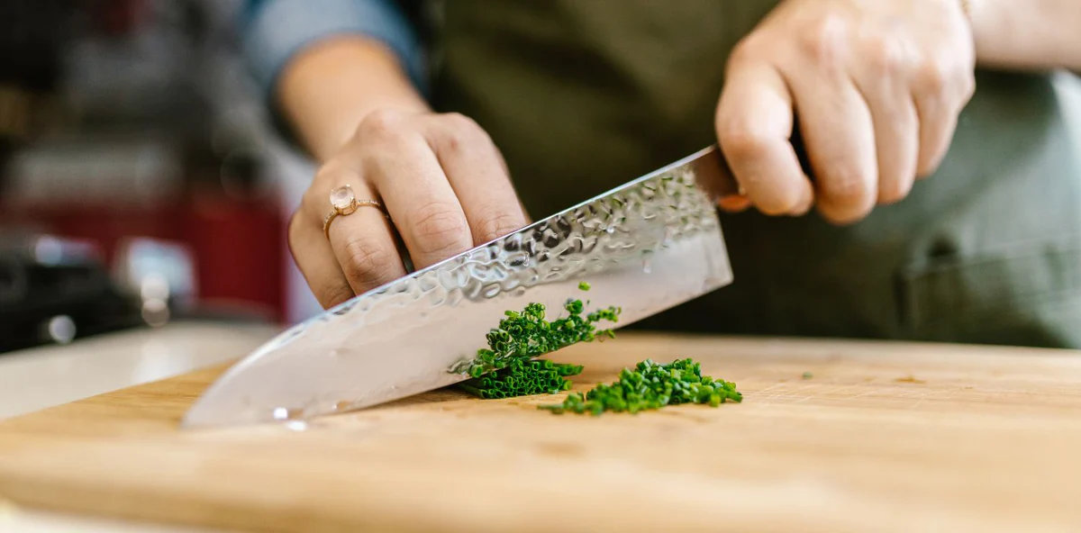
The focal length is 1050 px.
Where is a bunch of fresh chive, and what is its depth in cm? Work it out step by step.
Pixel: (650, 389)
Edges: (540, 407), (733, 383)
Size in the image = √((733 − 540)² + (407 − 383)²) = 194 px
Actual size ≈ 6.1 cm
Distance from the camera = focal length × actual size ÷ size in the image = 1050 × 6.1 ÷ 194 = 33.0 cm
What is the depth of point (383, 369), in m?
0.333
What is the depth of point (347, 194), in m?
0.351
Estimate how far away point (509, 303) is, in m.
0.355
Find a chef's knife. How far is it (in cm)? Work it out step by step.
Pixel: (476, 289)
Edges: (183, 423), (736, 189)
Size in the image = √((736 − 183)² + (423 − 189)²) = 600 px
Actual size ≈ 19.8 cm
Distance from the camera = focal length × actual size ÷ size in the image = 1050 × 19.8 ÷ 600 = 34.6 cm
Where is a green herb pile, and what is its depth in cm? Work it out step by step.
Pixel: (551, 377)
Edges: (480, 349), (741, 394)
Size in the image = √((741 − 480)² + (394 − 349)²) = 265 px
Actual size ≈ 8.8 cm
Distance from the camera = focal length × actual size ÷ size in the image = 1050 × 8.8 ÷ 265 = 34.9 cm
